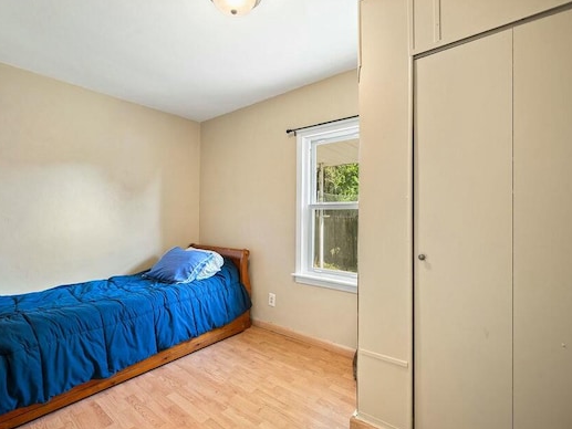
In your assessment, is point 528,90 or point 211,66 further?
point 211,66

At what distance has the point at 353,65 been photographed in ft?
7.29

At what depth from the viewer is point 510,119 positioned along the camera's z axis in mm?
1122

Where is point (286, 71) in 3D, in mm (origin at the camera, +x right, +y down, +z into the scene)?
(0, -1228, 2292)

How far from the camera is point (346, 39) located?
1873 millimetres

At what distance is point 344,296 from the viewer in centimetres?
235

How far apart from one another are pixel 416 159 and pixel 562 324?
33.3 inches

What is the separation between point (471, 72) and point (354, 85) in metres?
1.18

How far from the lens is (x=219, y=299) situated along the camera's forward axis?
2.57 m

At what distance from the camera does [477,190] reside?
1.19 m

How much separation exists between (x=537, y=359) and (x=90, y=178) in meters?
3.40

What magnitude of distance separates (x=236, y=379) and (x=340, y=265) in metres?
1.22

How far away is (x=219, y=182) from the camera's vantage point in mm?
3320

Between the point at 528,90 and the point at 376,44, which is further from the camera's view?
the point at 376,44

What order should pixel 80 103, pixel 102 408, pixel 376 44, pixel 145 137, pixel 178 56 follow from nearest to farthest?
pixel 376 44 < pixel 102 408 < pixel 178 56 < pixel 80 103 < pixel 145 137

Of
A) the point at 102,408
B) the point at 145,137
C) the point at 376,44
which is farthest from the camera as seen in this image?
the point at 145,137

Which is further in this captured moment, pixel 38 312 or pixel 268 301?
pixel 268 301

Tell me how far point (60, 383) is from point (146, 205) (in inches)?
72.2

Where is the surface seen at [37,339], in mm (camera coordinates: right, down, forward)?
(-1413, 709, 1565)

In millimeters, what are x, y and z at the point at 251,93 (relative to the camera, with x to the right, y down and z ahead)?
(-346, -1227, 2711)

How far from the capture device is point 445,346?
127 cm

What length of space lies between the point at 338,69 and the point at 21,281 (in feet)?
10.4

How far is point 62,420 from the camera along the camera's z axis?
62.8 inches
